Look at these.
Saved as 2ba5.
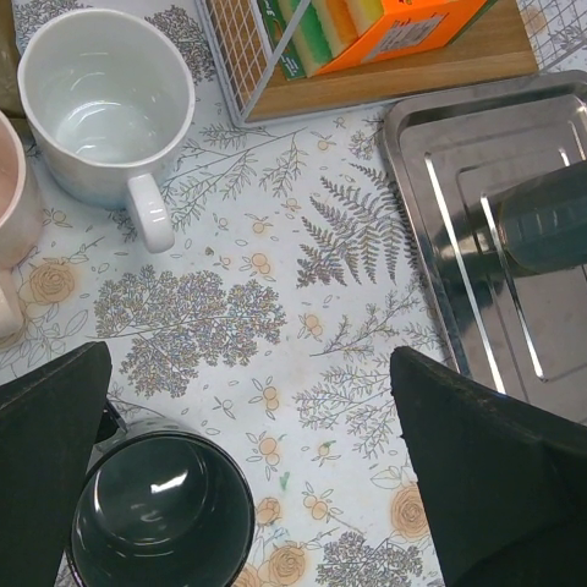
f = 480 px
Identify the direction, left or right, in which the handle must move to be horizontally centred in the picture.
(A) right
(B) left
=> (A)
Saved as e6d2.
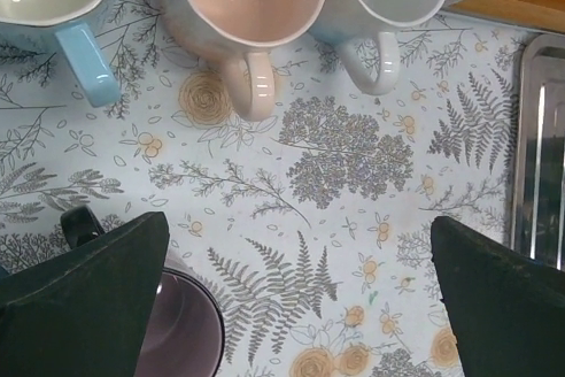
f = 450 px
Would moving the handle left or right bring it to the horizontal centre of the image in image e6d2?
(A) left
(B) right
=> (B)
